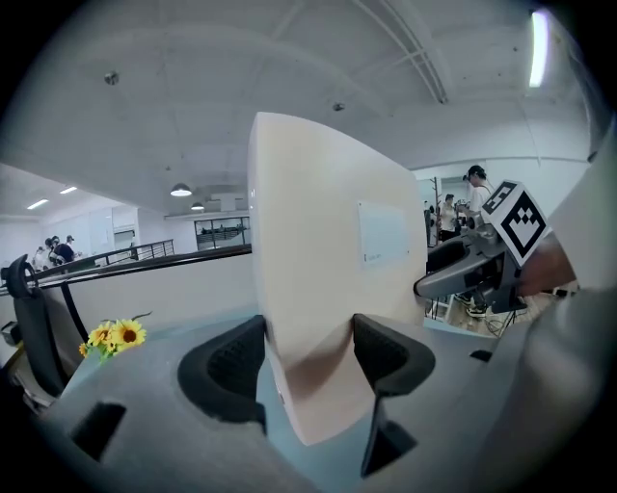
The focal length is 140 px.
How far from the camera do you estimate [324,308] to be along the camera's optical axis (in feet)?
0.28

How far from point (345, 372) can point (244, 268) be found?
0.59 metres

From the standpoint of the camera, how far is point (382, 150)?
277.1 centimetres

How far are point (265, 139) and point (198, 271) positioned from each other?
1.984ft

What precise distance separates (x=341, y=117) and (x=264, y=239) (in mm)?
3951

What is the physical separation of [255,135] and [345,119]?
3982mm

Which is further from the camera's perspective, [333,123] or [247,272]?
[333,123]

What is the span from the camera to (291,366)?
2.97 inches

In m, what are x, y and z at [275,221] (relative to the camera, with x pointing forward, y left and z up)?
(0.076, 0.017, 0.012)

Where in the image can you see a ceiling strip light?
[537,48]

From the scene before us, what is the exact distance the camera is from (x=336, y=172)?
0.10 m

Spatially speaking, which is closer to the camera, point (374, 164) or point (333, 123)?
point (374, 164)

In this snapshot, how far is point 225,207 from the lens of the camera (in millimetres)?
5635

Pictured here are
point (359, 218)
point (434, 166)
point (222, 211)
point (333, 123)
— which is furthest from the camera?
point (222, 211)

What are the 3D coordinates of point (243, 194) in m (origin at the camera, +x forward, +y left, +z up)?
(6.020, 2.885, 2.192)

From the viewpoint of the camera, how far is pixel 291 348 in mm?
76

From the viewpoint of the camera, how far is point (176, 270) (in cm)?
44.1

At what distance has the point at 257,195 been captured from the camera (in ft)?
0.24
